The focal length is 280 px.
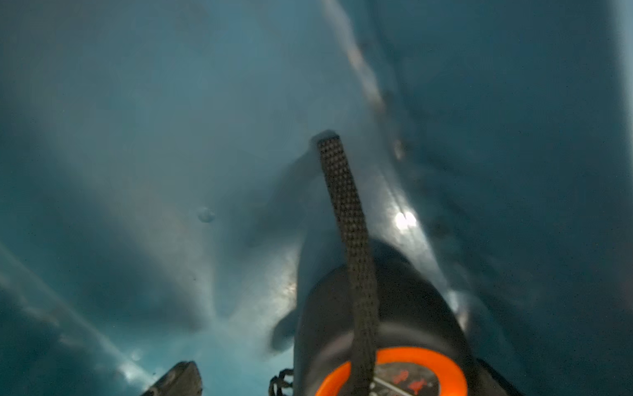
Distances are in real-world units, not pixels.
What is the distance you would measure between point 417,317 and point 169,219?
8.2 cm

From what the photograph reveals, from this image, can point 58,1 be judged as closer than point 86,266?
Yes

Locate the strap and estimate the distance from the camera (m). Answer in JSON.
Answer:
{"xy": [348, 230], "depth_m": 0.080}

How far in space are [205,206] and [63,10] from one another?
0.188ft

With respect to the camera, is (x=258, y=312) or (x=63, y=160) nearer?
(x=63, y=160)

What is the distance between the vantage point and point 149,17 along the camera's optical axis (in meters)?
0.074

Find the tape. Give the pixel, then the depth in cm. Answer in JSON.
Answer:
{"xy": [383, 329], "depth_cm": 7.4}

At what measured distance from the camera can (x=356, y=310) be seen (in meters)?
0.076

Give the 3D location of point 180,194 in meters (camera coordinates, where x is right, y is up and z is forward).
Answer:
(-0.043, 0.001, 0.089)

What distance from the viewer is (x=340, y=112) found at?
3.43 inches

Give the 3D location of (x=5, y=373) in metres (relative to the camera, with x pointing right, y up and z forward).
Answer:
(-0.098, -0.051, 0.085)

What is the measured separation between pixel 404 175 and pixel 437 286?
0.152 ft

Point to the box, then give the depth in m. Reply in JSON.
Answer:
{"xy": [83, 135], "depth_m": 0.082}

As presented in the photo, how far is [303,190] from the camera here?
0.304 feet

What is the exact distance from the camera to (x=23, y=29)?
7.3cm

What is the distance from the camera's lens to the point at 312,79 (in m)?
0.084

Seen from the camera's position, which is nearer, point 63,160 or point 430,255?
point 63,160

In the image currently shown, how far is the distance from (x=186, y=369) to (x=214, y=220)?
4.7 cm

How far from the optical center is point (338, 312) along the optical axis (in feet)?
0.273

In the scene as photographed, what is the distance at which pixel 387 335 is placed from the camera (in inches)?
2.90
